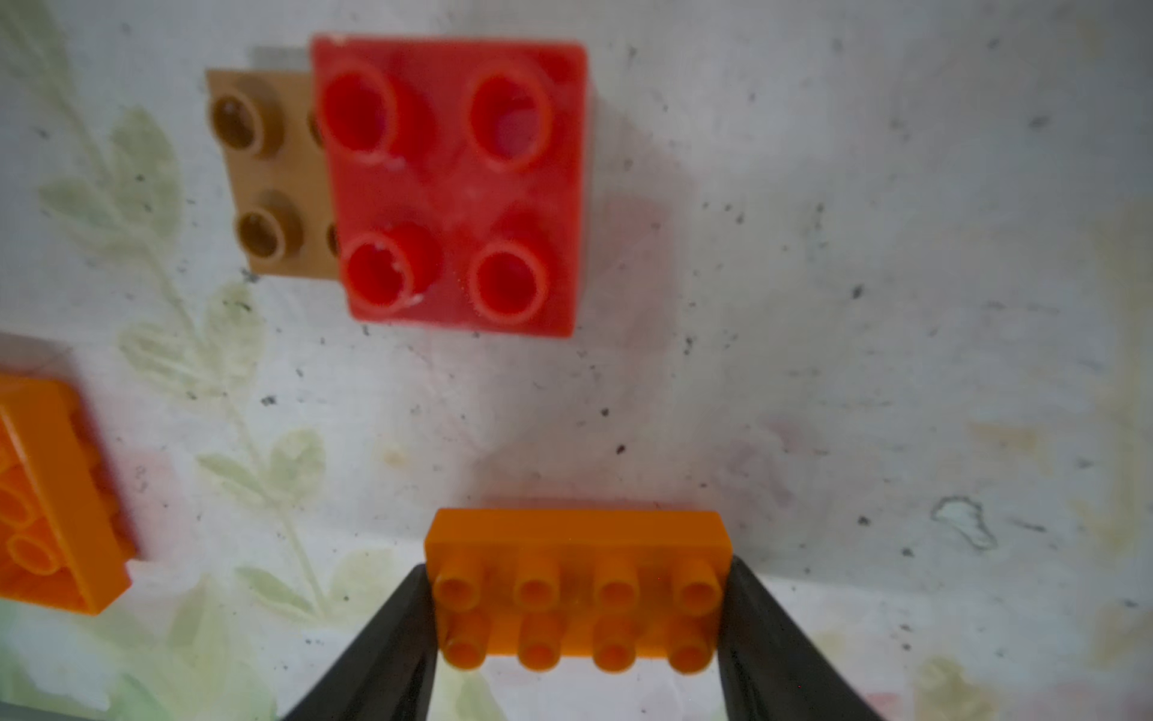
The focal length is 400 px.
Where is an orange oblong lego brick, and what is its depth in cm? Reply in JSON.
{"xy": [602, 587], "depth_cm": 8.1}
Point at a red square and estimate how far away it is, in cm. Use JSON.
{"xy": [474, 266], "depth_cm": 4.7}
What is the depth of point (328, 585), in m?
0.12
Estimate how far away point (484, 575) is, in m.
0.09
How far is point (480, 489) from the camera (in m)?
0.10
